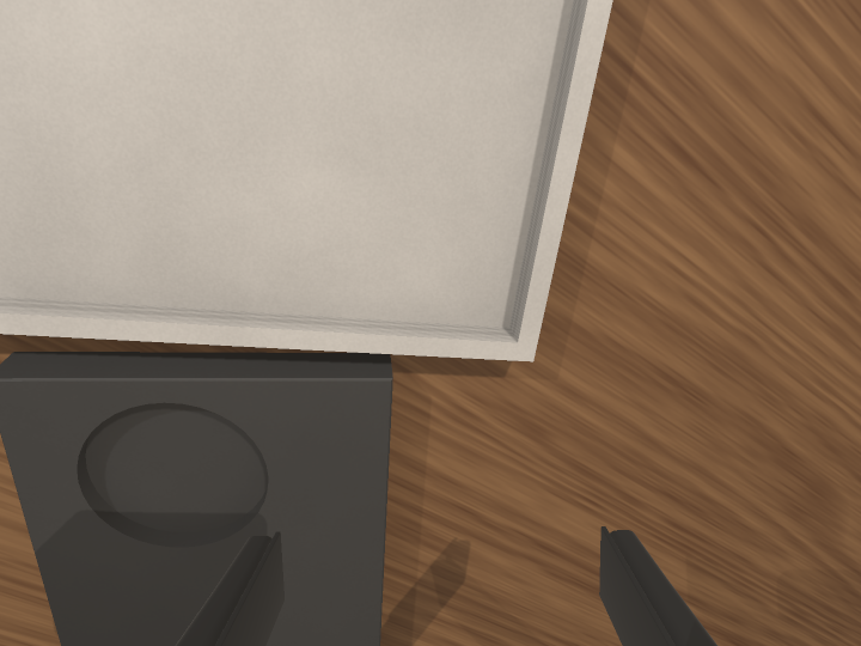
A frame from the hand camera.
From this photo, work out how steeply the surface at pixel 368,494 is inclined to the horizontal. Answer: ~0 deg
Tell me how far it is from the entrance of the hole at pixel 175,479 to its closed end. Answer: ~0.5cm
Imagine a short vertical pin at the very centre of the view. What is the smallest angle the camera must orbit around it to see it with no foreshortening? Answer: ~64 deg
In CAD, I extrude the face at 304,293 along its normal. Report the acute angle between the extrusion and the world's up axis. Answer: ~0 deg
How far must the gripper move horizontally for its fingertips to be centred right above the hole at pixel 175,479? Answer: ~6.4cm
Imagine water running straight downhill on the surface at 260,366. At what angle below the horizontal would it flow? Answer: ~90 deg
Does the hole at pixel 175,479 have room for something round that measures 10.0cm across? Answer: Nope
